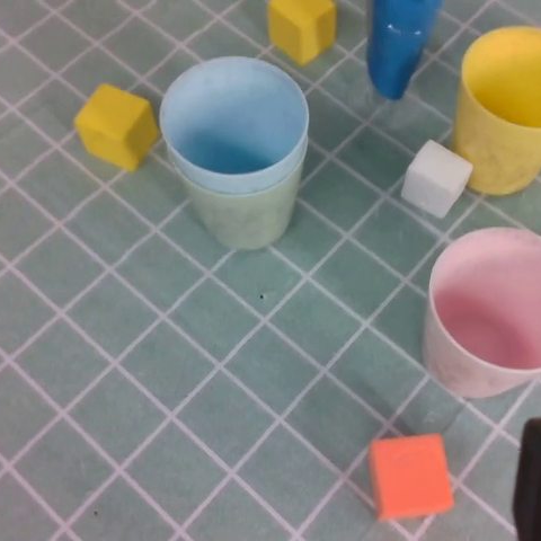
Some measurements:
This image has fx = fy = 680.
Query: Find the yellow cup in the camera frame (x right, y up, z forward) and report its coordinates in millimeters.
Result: [154, 128, 445]
